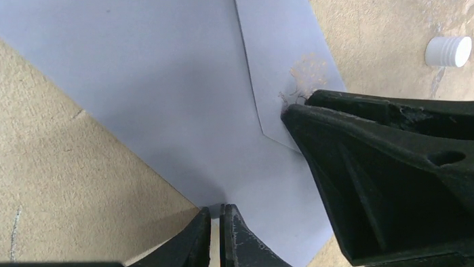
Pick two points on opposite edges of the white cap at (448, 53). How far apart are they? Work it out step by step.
Actual size ≈ 1.9 cm
Opposite edges: (448, 37), (448, 66)
Apparent size = 66 − 37 = 29 px
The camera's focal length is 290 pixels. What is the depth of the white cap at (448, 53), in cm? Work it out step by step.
Depth = focal length × actual size / apparent size = 290 × 1.9 / 29 = 19.0 cm
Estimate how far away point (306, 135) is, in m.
0.142
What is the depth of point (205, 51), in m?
0.124
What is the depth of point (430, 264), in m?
0.100
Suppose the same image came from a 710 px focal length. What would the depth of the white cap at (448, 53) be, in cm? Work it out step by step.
Depth = focal length × actual size / apparent size = 710 × 1.9 / 29 = 46.5 cm
